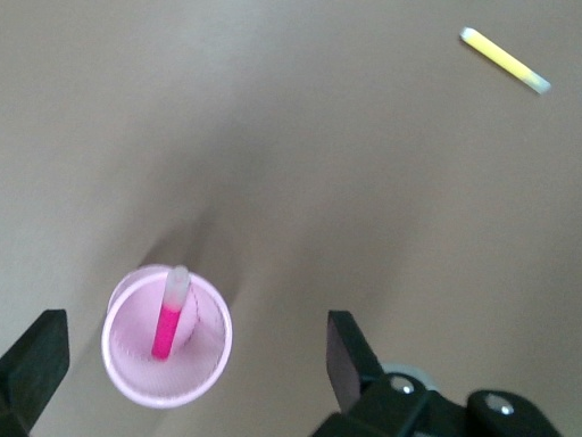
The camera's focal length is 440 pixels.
Query: What's the distance to the pink cup from the camera position? In cm, please.
Result: 32.1cm.
Query: What's the remaining forward stroke to the pink marker? In cm, please.
Result: 13.8cm.
Query: In the gripper frame, what is the left/right and up/down move toward the pink cup? In cm, please.
Result: Left: 3.9cm, down: 11.0cm.
Query: How far laterally do the gripper fingers have to travel to be aligned with the pink marker? In cm, please.
Result: Left: 2.2cm.
